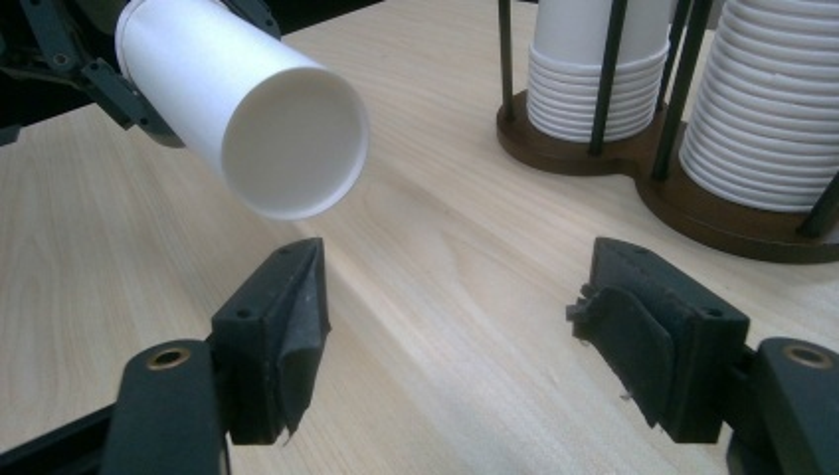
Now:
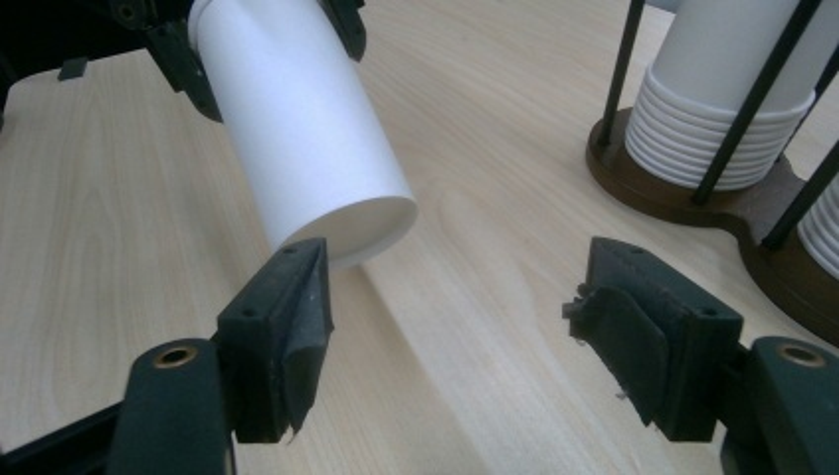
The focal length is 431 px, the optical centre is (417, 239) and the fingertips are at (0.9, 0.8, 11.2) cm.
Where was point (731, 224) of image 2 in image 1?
[626, 168]
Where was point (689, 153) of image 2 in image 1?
[577, 110]
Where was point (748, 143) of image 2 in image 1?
[621, 92]
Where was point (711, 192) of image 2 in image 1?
[603, 143]
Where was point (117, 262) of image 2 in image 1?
[56, 297]
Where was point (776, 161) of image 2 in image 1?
[656, 105]
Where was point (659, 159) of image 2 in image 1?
[555, 121]
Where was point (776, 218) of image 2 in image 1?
[656, 151]
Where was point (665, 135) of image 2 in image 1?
[556, 99]
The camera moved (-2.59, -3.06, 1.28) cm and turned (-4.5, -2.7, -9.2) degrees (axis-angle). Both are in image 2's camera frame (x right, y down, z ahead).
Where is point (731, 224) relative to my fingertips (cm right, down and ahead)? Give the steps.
In image 1: (626, 168)
Lens distortion: small
Without the rotation = (626, 168) rotated by (4.5, 2.7, 9.2) degrees = (667, 168)
Shift in x = 667 - 731 = -64 px
Pixels from centre = 667 - 417 = 250 px
Depth = (focal length * move right - pixels from centre * move ahead) / shift = (431 * (-2.59) - 250 * 1.28) / (-64) = (-1116.29 - 320) / (-64) = -1436.29 / (-64) = 22.4 cm
Right of the camera = (x - centre x) * depth / focal length = (731 - 417) * 22.4 / 431 = 16.3 cm
Down from the camera = (y - centre y) * depth / focal length = (224 - 239) * 22.4 / 431 = -0.8 cm
From the fingertips = (right, down, depth) - fingertips = (16.3, -0.8, 22.4) - (0.9, 0.8, 11.2) = (15.4, -1.6, 11.2) cm
Is that point where the fingertips would close? no
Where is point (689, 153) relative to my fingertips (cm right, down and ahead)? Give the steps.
In image 1: (577, 110)
Lens distortion: small
Without the rotation = (577, 110) rotated by (4.5, 2.7, 9.2) degrees = (627, 100)
Shift in x = 627 - 689 = -62 px
Pixels from centre = 627 - 417 = 210 px
Depth = (focal length * move right - pixels from centre * move ahead) / shift = (431 * (-2.59) - 210 * 1.28) / (-62) = (-1116.29 - 268.8) / (-62) = -1385.09 / (-62) = 22.3 cm
Right of the camera ~ 14.2 cm
Down from the camera ~ -4.5 cm
From the fingertips = (right, down, depth) - fingertips = (14.2, -4.5, 22.3) - (0.9, 0.8, 11.2) = (13.3, -5.3, 11.1) cm
Is that point where the fingertips would close? no
